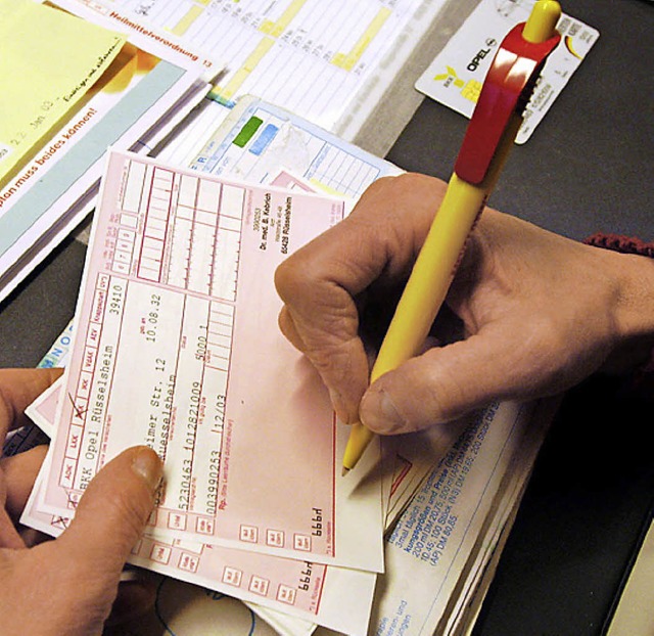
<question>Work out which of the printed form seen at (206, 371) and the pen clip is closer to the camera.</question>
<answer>pen clip</answer>
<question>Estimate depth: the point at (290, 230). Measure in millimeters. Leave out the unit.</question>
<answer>439</answer>
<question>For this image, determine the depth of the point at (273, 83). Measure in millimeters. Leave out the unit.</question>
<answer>522</answer>
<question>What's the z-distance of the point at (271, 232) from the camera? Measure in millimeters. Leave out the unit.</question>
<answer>437</answer>
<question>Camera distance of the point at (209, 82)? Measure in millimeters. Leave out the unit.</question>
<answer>514</answer>
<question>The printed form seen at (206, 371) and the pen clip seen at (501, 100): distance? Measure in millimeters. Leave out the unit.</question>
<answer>151</answer>
